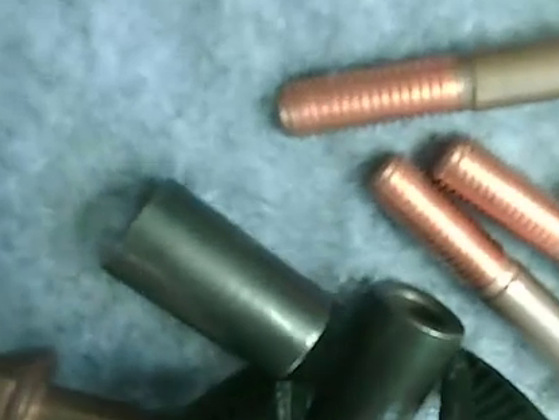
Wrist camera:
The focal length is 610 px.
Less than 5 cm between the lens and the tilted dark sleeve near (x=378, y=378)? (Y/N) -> N
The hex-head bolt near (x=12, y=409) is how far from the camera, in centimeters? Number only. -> 10.5
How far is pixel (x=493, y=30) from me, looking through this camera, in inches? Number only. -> 3.7
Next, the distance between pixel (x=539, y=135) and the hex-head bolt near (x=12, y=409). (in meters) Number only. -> 0.099
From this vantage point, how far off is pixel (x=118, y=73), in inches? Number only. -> 3.9
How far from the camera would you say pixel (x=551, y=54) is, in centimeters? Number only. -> 8.8
